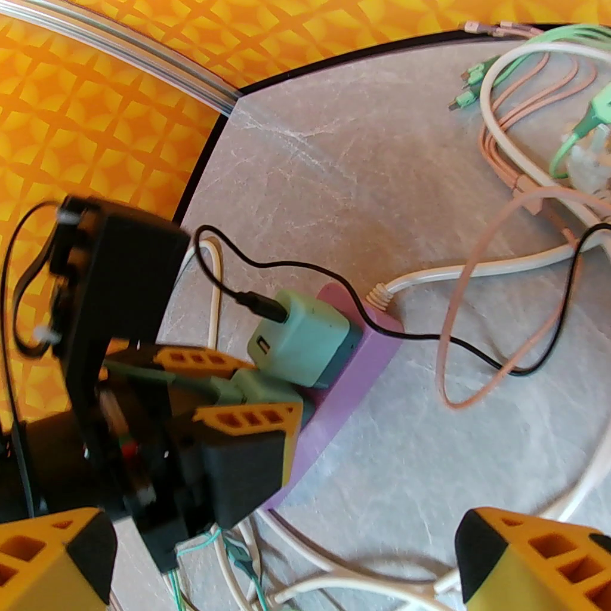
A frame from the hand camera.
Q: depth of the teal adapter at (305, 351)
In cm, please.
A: About 19.2 cm
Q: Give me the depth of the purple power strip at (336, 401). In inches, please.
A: About 8.6 in
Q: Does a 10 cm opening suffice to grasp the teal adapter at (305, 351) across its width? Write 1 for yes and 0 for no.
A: 1
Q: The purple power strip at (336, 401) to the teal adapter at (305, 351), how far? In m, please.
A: About 0.044 m
